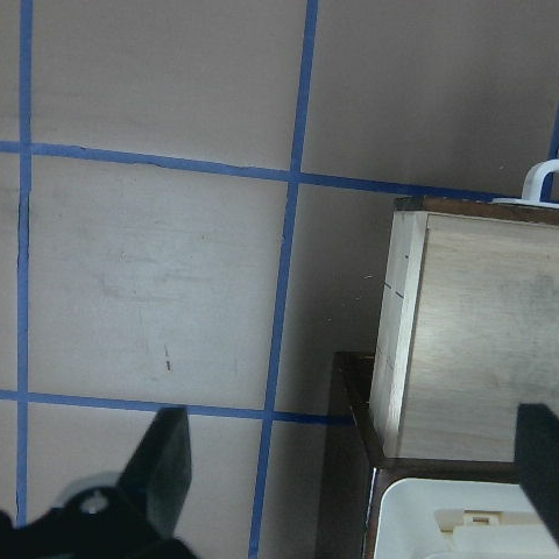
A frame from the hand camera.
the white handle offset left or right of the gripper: 6 in right
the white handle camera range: 14 in
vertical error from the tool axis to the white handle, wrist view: 3 in up
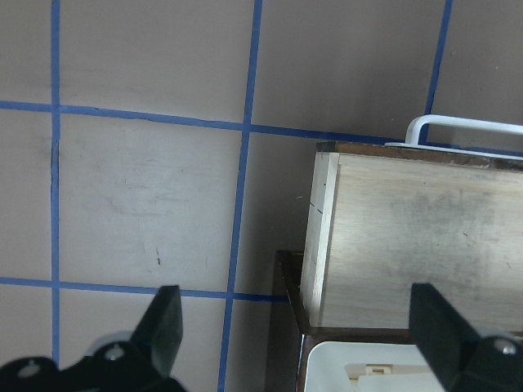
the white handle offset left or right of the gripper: 5 in right
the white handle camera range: 14 in
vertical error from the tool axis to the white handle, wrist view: 3 in up
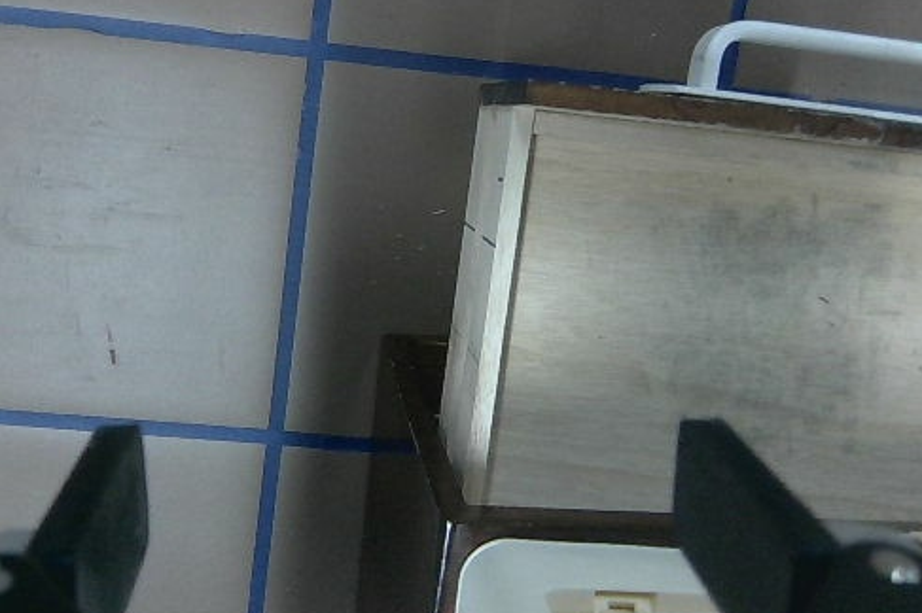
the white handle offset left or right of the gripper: 6 in right
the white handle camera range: 14 in
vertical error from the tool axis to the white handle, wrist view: 3 in up
